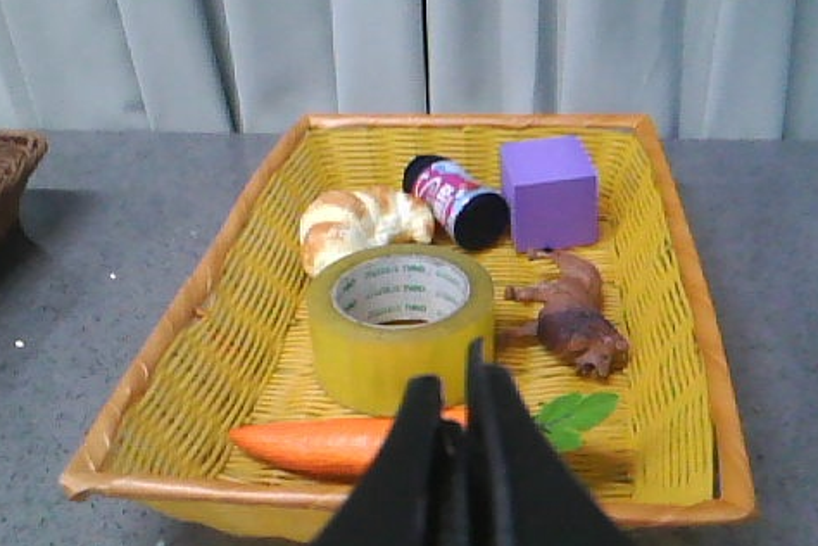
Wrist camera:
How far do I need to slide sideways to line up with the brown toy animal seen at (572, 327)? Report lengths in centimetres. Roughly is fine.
right 7 centimetres
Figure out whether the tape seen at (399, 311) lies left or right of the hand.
left
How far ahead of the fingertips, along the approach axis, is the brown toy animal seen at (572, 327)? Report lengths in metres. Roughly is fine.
about 0.34 metres
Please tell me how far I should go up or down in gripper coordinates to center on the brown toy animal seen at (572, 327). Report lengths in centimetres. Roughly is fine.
down 17 centimetres
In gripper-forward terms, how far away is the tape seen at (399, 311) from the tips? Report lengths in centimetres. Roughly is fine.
about 39 centimetres
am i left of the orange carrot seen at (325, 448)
no
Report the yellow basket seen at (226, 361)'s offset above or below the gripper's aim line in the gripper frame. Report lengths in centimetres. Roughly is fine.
down 18 centimetres
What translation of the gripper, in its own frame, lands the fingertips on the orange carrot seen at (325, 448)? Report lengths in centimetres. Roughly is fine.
left 6 centimetres, down 19 centimetres and forward 25 centimetres
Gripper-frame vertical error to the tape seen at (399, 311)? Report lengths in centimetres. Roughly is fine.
down 18 centimetres
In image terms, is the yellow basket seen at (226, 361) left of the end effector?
yes
